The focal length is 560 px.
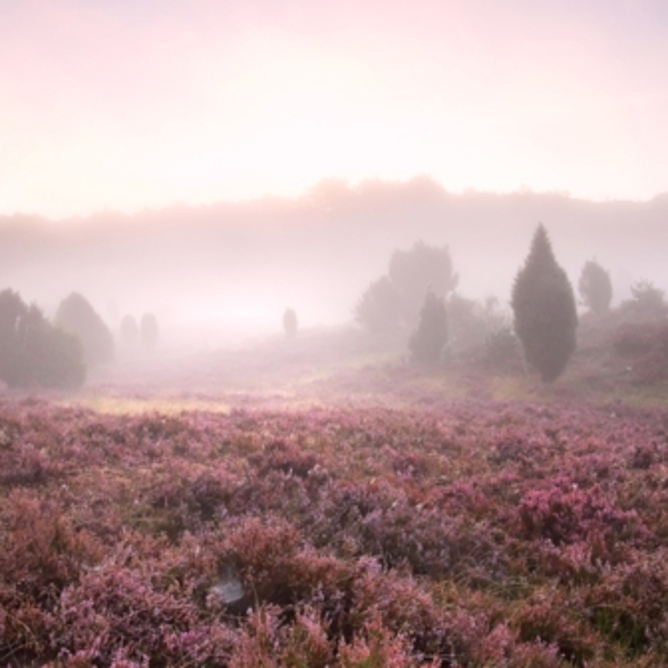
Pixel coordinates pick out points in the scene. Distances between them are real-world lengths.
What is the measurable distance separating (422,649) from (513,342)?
100ft

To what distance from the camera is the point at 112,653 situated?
2.99 m

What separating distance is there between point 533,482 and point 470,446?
2.51m

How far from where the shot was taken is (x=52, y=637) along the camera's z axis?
9.69 ft

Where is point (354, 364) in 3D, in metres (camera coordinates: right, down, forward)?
(1.27, 2.69, 44.45)

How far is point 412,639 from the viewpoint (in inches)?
138

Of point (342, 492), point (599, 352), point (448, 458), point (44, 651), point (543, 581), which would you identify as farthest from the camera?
point (599, 352)

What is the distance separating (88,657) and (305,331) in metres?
71.4

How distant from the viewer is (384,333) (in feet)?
189

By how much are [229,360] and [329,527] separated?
47360 millimetres

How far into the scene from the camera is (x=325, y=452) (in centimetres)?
866

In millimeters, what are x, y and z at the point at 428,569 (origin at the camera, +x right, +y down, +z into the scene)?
(843, 2225, 5261)

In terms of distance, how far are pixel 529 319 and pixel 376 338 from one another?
29.9 metres

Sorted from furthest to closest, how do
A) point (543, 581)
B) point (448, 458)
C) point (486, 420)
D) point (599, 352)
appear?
point (599, 352)
point (486, 420)
point (448, 458)
point (543, 581)

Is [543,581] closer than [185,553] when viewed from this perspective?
No

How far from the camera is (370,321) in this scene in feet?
190

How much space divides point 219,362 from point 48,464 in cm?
4479

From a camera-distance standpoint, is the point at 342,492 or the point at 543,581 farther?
the point at 342,492

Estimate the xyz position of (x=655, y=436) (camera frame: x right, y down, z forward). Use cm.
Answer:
(700, 242, 1377)

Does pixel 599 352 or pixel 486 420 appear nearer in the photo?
pixel 486 420

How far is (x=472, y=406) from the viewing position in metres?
20.2

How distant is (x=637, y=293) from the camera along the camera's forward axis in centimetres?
4735

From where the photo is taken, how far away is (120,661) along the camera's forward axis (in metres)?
2.50
